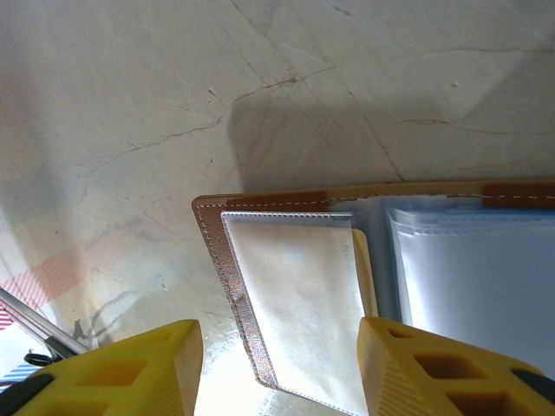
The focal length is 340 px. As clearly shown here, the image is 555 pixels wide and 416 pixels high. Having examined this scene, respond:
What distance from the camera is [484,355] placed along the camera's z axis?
0.068 meters

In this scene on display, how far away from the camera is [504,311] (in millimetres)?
89

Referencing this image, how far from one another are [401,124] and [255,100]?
4.8cm

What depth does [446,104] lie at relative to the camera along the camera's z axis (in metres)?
0.083

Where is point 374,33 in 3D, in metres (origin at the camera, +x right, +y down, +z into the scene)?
(0.025, -0.044, 0.085)

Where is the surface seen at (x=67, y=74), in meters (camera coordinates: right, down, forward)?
(-0.105, -0.068, 0.172)

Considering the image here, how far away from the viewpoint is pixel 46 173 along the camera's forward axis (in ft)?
0.799

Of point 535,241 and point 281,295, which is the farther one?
point 281,295

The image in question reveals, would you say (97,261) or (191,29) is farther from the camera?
(97,261)

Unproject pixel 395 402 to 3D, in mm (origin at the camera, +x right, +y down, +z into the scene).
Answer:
(24, 39, 67)

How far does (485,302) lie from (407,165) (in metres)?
0.042

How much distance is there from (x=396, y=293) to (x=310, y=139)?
0.056m

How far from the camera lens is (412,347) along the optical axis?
72mm

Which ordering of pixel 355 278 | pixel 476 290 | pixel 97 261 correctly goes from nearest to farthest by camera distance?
pixel 476 290, pixel 355 278, pixel 97 261

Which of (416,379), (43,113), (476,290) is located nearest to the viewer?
(416,379)

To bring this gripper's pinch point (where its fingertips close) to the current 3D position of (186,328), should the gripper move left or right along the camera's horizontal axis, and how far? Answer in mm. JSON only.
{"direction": "left", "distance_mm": 23}

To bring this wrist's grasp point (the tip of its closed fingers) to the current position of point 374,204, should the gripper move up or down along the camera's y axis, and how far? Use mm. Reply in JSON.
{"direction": "up", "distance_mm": 37}

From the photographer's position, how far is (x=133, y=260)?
0.733 ft

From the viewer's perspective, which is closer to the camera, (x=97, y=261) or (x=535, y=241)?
(x=535, y=241)

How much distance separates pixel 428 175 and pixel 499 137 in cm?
1.9

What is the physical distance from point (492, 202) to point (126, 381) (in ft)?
0.314

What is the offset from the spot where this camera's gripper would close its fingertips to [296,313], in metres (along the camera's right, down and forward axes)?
(0.008, 0.007, 0.045)

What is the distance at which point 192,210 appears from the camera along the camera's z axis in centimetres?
16.2

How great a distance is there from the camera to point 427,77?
0.272 ft

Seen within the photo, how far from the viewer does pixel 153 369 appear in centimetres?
6.5

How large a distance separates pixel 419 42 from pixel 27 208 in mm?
342

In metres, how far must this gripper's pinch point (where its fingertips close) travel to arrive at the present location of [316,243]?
0.035
